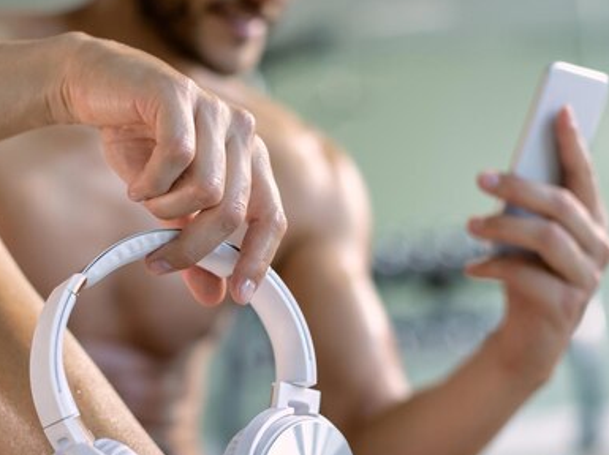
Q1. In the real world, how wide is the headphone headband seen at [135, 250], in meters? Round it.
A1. 0.13 meters

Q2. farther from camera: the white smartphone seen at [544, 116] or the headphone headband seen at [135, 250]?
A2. the white smartphone

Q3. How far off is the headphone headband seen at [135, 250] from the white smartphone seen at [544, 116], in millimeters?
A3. 470 millimeters

